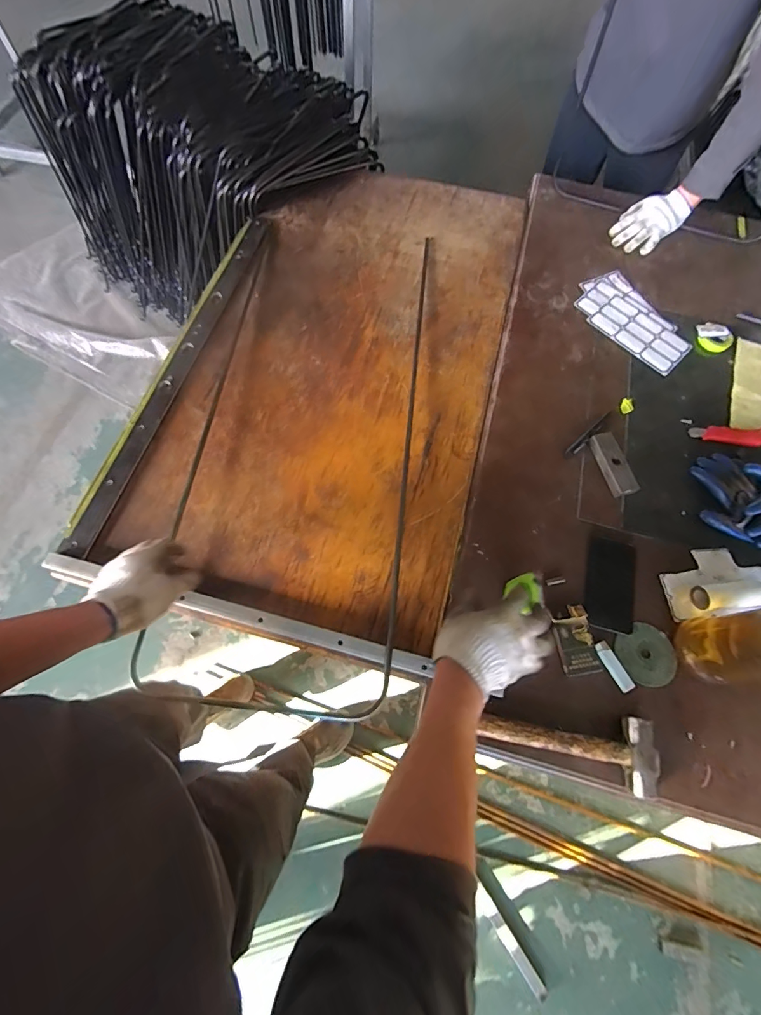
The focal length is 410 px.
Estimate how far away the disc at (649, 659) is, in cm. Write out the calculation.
Edge pixels: (634, 623), (673, 680)
Physical span across the view ≈ 10.8 cm
Apparent span = √((673 - 634)² + (680 - 623)²) = 69 px
Depth = focal length · physical span / apparent span = 410 · 10.8 / 69 = 64.2 cm
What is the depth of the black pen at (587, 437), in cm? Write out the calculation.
Edge pixels: (565, 458), (611, 412)
Physical span across the view ≈ 12.6 cm
Apparent span = √((611 - 565)² + (458 - 412)²) = 65 px
Depth = focal length · physical span / apparent span = 410 · 12.6 / 65 = 79.5 cm
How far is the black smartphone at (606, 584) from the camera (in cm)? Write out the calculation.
Edge pixels: (611, 538), (607, 631)
Physical span across the view ≈ 15.7 cm
Apparent span = √((611 - 607)² + (631 - 538)²) = 93 px
Depth = focal length · physical span / apparent span = 410 · 15.7 / 93 = 69.2 cm
